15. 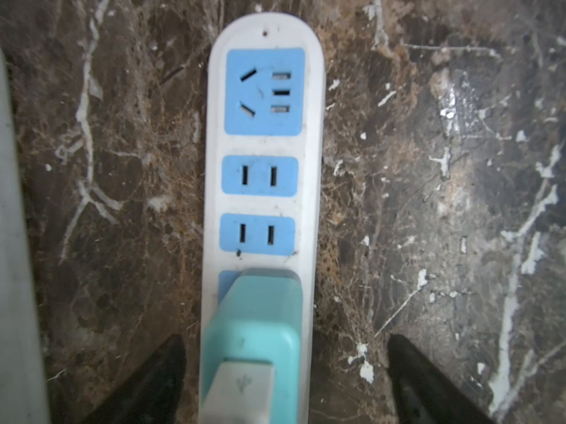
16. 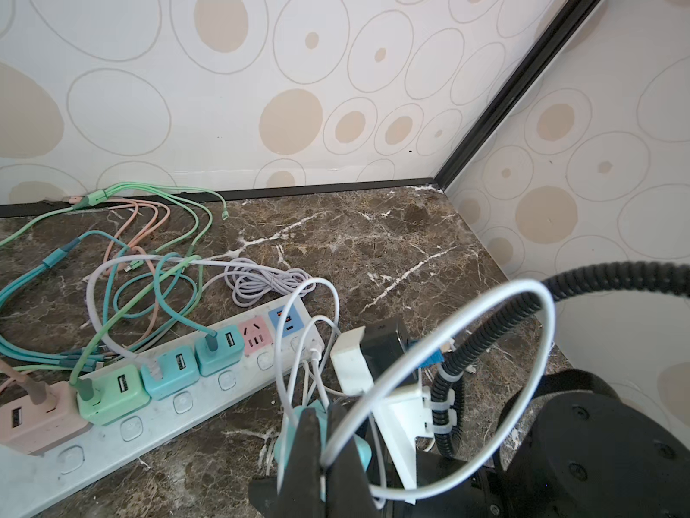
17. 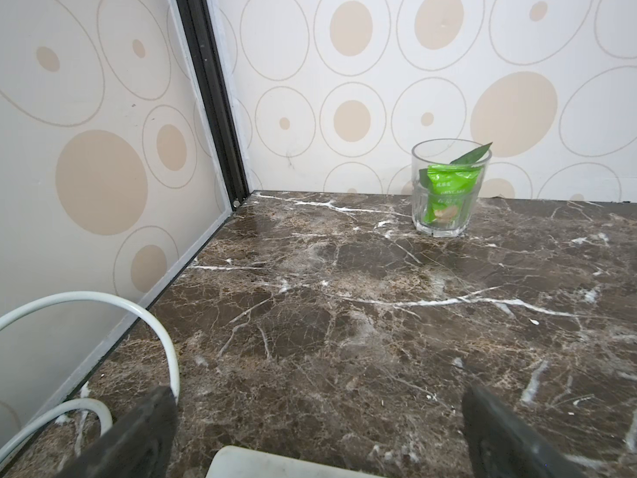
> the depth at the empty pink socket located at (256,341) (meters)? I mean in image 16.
The empty pink socket located at (256,341) sits 0.315 m from the camera.
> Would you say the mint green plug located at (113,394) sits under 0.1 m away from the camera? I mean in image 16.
no
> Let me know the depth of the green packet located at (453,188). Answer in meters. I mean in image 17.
The green packet located at (453,188) appears at a camera distance of 0.320 m.
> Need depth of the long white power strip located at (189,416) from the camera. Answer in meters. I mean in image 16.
Looking through the camera, the long white power strip located at (189,416) is about 0.256 m away.
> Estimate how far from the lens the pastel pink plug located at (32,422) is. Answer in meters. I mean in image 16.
The pastel pink plug located at (32,422) has a depth from the camera of 0.179 m.
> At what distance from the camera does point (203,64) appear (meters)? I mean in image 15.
Point (203,64) appears at a camera distance of 0.133 m.
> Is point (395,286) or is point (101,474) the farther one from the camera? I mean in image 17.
Comparing how far point (395,286) and point (101,474) are from the camera, the farther is point (395,286).
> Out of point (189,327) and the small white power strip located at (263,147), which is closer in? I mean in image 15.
Between point (189,327) and the small white power strip located at (263,147), the one closer to the camera is the small white power strip located at (263,147).
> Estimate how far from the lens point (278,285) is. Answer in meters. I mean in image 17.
The estimated depth of point (278,285) from the camera is 0.311 m.
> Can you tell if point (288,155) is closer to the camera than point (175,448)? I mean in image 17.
no
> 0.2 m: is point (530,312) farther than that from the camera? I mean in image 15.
no
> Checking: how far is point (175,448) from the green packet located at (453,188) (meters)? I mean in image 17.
Between point (175,448) and the green packet located at (453,188), the distance is 0.329 m.
